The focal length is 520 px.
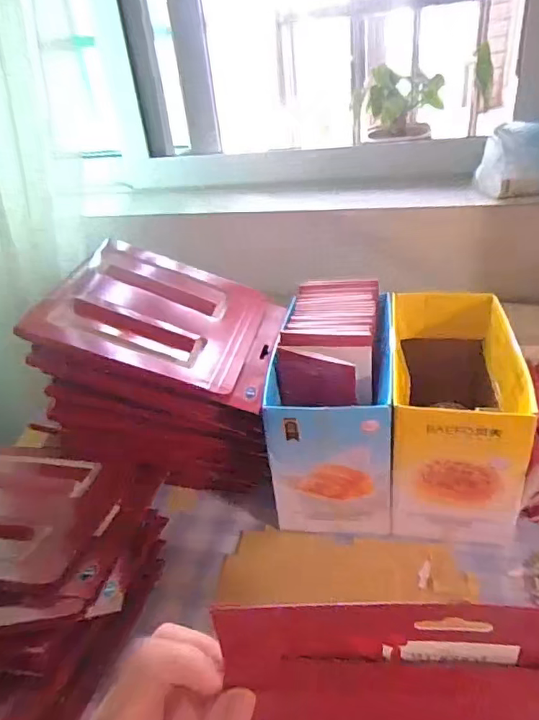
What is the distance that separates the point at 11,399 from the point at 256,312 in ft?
1.64

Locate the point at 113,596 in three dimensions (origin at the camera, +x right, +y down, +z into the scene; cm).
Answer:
(-12.8, 19.3, 42.8)

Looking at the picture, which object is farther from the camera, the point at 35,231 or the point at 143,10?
the point at 143,10

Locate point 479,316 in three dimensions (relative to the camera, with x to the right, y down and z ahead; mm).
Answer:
(239, -50, 595)

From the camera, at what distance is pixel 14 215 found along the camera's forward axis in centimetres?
67.0

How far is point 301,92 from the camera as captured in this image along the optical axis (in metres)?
1.02

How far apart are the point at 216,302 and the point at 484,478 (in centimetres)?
32.4

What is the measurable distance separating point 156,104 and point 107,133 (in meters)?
0.10

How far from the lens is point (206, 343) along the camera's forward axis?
0.53 m

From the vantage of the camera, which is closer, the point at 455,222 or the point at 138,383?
the point at 138,383

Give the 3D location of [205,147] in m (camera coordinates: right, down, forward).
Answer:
(-0.114, -0.374, 0.922)

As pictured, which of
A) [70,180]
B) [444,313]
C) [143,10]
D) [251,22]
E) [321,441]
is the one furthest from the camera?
[251,22]

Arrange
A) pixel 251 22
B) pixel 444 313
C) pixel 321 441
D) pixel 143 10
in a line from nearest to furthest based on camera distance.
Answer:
pixel 321 441, pixel 444 313, pixel 143 10, pixel 251 22

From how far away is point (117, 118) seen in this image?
0.80m

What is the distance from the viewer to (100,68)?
759 mm

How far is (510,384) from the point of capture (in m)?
0.48

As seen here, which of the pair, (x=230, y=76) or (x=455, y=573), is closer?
(x=455, y=573)

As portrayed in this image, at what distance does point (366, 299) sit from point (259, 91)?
645 millimetres

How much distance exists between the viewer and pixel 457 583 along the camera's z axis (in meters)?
0.46

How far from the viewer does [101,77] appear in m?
0.76

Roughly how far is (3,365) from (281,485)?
0.56 meters

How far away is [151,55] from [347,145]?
1.369 ft

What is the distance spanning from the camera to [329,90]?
1.01 m
